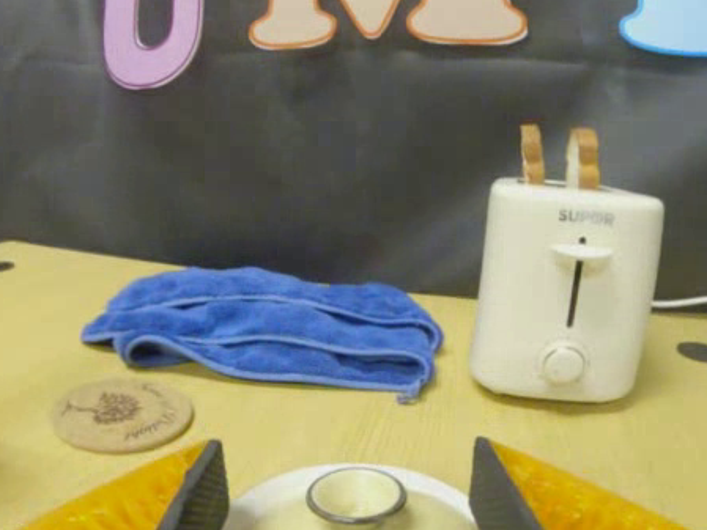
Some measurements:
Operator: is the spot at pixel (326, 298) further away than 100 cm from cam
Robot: no
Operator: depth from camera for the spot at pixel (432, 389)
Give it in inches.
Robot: 15 in
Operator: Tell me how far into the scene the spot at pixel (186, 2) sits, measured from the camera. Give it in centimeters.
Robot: 69 cm
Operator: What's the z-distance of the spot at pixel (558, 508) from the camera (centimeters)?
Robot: 10 cm
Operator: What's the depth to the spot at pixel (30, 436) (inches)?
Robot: 10 in
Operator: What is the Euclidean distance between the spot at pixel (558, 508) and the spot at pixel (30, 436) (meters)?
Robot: 0.31 m
